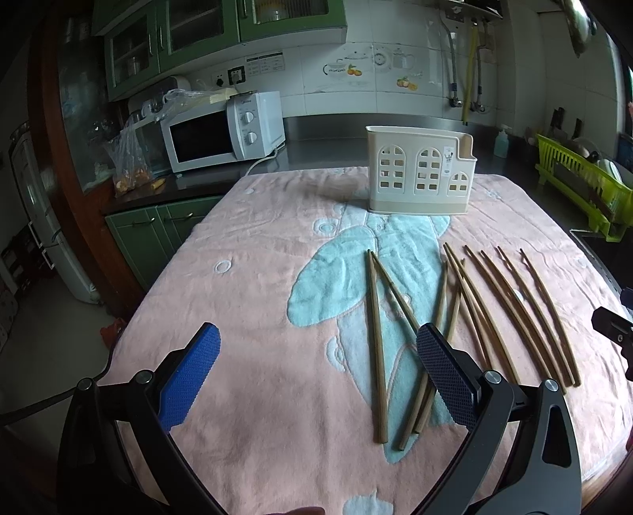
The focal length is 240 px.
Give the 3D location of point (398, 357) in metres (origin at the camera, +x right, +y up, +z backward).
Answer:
(0.075, -0.095, -0.206)

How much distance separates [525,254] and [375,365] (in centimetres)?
30.6

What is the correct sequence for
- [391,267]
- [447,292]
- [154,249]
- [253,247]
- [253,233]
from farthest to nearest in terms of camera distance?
[154,249] → [253,233] → [253,247] → [391,267] → [447,292]

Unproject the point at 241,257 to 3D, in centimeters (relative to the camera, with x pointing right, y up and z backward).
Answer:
(-11.3, -0.2, -34.3)

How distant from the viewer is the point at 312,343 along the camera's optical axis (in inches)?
8.91

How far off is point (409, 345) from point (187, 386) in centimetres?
20.1

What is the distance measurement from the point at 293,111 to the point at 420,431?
1.205 m

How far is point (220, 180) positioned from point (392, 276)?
25.55 inches

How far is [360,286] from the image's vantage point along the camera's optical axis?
0.283m

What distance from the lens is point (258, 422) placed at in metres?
0.164

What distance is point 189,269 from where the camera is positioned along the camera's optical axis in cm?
33.1

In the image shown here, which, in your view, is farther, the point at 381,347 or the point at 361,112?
the point at 361,112

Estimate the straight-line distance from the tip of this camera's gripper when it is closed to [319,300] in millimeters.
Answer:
140

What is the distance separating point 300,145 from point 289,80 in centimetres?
35.1

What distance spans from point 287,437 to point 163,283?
0.920 feet

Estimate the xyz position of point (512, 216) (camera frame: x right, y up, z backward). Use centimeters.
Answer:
(39.6, 8.0, -38.0)

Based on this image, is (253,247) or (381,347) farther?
(253,247)

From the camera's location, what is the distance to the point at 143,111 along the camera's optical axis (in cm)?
79.6

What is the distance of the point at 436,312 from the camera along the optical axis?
23.7cm

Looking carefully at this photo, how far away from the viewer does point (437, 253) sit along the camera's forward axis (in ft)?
1.037

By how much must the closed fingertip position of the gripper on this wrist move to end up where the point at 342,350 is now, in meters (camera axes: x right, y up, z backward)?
(0.022, -0.055, -0.089)

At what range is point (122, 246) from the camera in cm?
88.9

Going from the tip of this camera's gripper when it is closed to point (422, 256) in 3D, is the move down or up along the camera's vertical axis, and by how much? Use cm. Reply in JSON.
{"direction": "up", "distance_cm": 3.5}

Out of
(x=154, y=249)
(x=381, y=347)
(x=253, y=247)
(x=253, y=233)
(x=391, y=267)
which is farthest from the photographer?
(x=154, y=249)

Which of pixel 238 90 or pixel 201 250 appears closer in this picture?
pixel 201 250

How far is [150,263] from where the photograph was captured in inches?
36.79

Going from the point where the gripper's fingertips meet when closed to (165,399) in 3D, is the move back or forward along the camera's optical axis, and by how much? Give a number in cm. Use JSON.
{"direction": "back", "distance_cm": 7.5}
